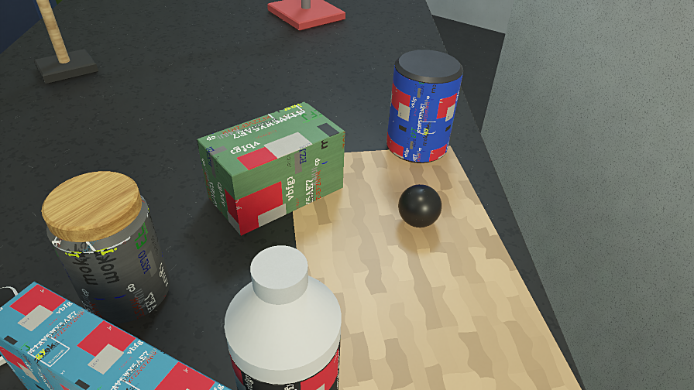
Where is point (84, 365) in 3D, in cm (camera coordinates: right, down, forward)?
(-14.6, 9.5, 27.5)

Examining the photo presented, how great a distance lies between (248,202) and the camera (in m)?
0.461

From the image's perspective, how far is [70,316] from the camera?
299 mm

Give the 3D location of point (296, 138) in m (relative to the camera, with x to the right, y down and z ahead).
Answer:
(-0.049, -0.054, 0.477)

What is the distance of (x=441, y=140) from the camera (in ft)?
1.838

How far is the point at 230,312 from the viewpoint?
28.5cm

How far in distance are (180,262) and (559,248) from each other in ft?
2.989

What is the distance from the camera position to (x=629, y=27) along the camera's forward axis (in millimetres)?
860

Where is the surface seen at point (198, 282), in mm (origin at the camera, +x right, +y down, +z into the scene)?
(-131, 77, 436)

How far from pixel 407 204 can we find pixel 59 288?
1.040 feet

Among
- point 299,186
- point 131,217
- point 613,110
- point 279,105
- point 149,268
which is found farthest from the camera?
point 613,110

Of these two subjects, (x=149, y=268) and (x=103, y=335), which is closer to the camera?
(x=103, y=335)

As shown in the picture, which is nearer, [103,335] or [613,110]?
[103,335]

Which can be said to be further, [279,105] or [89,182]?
[279,105]

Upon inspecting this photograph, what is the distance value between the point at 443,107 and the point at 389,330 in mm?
249

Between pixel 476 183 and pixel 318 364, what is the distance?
1.115ft

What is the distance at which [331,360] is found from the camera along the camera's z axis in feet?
0.944

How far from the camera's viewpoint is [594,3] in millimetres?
973

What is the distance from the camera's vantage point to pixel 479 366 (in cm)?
38.3

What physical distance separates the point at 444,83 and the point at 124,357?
383 millimetres

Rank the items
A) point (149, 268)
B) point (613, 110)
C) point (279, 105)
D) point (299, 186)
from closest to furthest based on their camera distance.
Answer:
1. point (149, 268)
2. point (299, 186)
3. point (279, 105)
4. point (613, 110)

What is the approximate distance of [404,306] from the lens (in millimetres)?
424

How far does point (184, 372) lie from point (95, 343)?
0.058 meters
